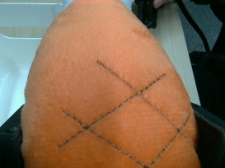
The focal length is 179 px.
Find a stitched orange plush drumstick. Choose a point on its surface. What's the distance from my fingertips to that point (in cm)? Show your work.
Where the fingertips would meet: pixel (109, 109), depth ≈ 11.2 cm
Stitched orange plush drumstick: pixel (112, 107), depth ≈ 6.3 cm
Forward = object depth − fingertip depth = 6.3 − 11.2 = -4.9 cm
Right of the fingertips ≈ -0.4 cm
Down from the fingertips ≈ -0.3 cm
Straight-line distance = √(forward² + right² + down²) = √((-4.9)² + (-0.4)² + (-0.3)²) = 4.9 cm
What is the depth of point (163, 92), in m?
0.07
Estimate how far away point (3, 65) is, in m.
0.33
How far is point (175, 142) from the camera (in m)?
0.07
